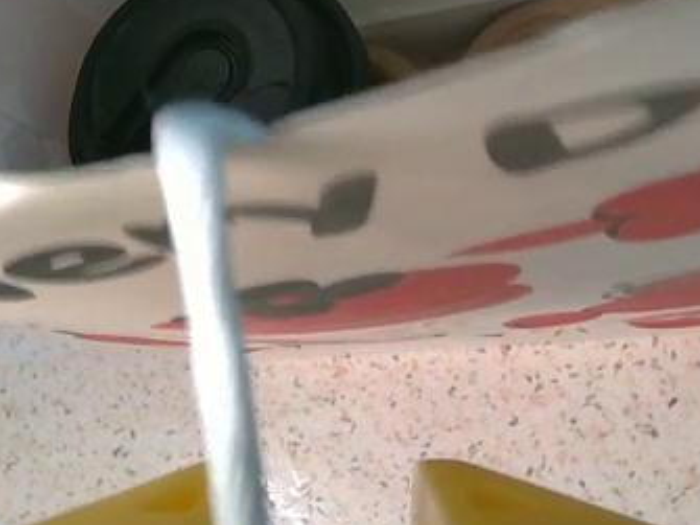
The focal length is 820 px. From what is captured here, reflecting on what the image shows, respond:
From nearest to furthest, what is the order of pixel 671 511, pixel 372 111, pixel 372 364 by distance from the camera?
1. pixel 372 111
2. pixel 671 511
3. pixel 372 364

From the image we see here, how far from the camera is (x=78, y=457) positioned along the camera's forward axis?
1.175ft

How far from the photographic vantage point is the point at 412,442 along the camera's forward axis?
30.6cm

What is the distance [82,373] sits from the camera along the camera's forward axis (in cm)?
36.4

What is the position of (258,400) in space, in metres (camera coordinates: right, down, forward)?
(-0.037, 0.054, 0.331)

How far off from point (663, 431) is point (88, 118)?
208 millimetres

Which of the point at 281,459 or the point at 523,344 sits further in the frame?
the point at 281,459

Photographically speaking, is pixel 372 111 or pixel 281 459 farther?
pixel 281 459

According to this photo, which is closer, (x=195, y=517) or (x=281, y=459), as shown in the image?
(x=195, y=517)

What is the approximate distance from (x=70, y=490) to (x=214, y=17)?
0.230 meters

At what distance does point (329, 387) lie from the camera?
0.321m

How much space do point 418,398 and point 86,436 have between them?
15.1 cm

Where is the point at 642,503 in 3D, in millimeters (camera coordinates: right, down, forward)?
(95, 78, 276)

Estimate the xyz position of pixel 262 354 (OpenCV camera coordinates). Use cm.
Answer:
(-3.5, 3.6, 33.2)

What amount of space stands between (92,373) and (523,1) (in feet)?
0.781

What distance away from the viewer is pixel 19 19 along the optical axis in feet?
0.742

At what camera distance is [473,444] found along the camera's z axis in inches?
11.74

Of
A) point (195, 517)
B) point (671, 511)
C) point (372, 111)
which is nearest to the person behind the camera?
point (372, 111)

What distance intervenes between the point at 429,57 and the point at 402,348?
0.107 metres

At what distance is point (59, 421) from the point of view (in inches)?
14.37

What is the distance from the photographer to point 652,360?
0.923ft

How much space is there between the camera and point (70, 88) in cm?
24.7

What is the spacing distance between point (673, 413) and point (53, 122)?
21.9 centimetres
